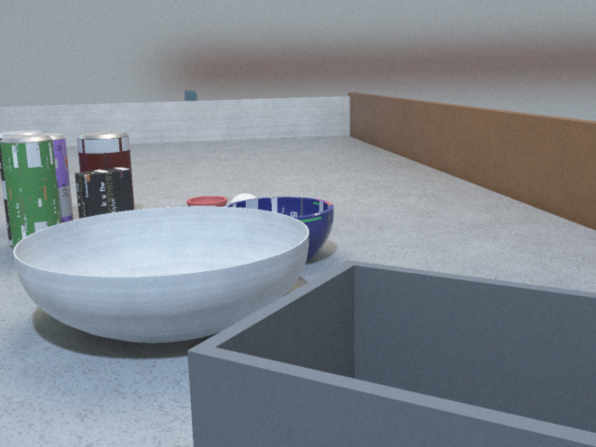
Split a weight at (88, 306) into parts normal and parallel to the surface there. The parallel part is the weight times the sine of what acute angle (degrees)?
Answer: 72°.
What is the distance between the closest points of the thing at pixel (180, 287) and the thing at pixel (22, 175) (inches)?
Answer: 5in.
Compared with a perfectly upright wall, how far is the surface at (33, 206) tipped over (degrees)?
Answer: 0°.
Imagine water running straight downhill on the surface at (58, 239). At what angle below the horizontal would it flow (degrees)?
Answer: 83°.
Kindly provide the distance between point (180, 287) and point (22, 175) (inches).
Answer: 14in.
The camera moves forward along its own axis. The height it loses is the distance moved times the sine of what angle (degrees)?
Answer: 13°.
